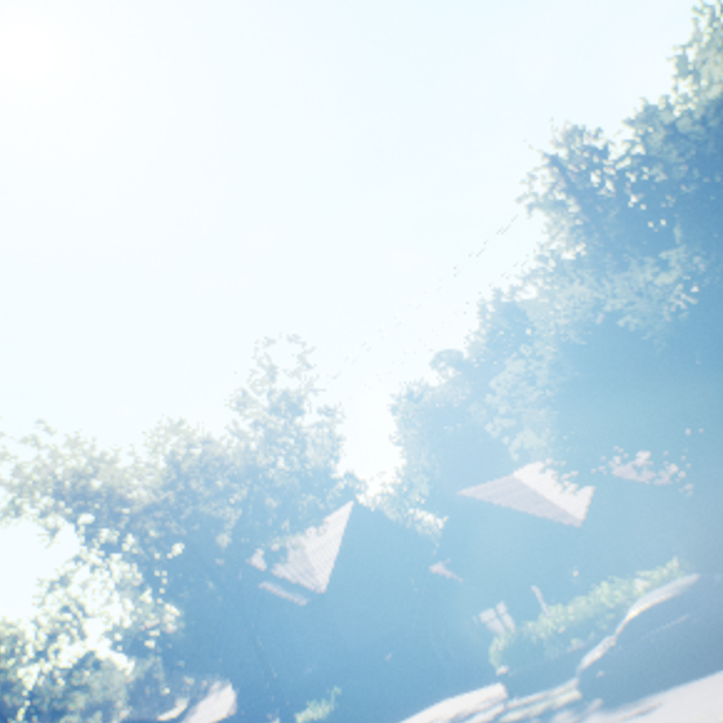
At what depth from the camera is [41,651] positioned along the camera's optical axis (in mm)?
55873

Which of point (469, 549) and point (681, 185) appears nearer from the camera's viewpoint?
point (681, 185)

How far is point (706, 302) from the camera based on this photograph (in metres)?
17.8

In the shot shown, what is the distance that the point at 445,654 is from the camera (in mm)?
38878

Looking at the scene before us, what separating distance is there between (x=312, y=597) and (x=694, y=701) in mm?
30410

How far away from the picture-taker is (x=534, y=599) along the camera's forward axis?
35.7 m

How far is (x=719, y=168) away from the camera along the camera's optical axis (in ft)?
65.4

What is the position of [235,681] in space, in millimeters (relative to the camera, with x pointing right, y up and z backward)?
(-7531, -19327, -48607)

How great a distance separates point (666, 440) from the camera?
23.1 meters

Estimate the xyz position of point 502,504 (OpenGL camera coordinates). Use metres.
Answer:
(6.41, -6.49, -36.01)

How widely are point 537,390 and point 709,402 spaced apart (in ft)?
18.2

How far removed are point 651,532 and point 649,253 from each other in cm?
1224

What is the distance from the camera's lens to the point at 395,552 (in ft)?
162

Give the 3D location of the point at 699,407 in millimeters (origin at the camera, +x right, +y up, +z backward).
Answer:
(9270, -1273, -21631)

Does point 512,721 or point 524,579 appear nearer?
point 512,721

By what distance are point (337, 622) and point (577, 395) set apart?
26.1m

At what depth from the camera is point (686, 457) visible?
22.8 meters

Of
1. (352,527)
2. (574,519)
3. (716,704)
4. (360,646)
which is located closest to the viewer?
(716,704)

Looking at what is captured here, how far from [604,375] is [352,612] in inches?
1065

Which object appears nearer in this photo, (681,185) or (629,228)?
(681,185)

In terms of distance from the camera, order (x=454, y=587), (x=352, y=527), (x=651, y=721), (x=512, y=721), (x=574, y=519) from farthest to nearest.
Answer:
1. (x=352, y=527)
2. (x=454, y=587)
3. (x=574, y=519)
4. (x=512, y=721)
5. (x=651, y=721)

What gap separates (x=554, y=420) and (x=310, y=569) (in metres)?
27.1

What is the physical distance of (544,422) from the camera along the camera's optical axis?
2288 cm
